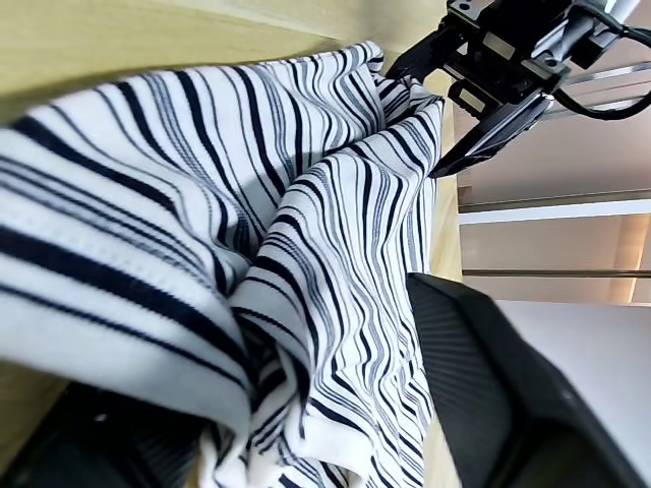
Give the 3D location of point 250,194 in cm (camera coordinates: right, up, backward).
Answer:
(-2.5, 2.3, -10.4)

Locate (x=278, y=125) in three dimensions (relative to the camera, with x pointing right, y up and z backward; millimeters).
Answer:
(-18, 53, -120)

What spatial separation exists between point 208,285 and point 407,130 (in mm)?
142

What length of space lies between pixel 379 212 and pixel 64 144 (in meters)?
0.11

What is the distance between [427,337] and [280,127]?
0.301 ft

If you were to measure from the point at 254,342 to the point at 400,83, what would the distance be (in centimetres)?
20.0

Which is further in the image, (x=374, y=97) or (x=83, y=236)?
(x=374, y=97)

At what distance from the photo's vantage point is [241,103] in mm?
104

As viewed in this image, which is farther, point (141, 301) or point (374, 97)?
point (374, 97)

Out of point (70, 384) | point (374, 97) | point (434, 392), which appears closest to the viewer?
point (70, 384)

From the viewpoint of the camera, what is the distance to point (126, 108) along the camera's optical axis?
73mm

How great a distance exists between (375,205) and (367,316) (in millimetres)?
52

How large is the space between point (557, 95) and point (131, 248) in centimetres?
27.6

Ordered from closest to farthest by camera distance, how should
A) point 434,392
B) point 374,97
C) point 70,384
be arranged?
point 70,384 < point 434,392 < point 374,97

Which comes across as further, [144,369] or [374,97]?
[374,97]

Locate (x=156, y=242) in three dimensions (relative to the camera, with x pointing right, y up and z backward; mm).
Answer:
(-39, 4, -70)

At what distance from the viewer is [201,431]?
0.233ft

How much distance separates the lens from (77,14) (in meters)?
0.07

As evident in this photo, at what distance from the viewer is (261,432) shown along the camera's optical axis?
85mm

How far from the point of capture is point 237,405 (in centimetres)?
7.4

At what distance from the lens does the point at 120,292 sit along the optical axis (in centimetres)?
6.1

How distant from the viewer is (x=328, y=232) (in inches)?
4.34

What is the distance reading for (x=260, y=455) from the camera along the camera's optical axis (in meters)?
0.09
